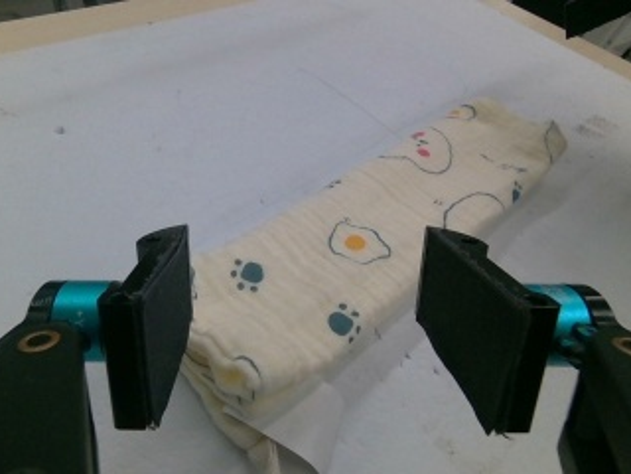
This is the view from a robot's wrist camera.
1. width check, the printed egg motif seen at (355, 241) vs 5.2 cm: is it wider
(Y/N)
N
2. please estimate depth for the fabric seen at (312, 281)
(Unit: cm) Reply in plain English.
As far as I can tell, the fabric seen at (312, 281) is 18.8 cm from the camera.
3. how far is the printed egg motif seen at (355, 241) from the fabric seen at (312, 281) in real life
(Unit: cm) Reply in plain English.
The actual distance between the fabric seen at (312, 281) and the printed egg motif seen at (355, 241) is close to 3.5 cm.
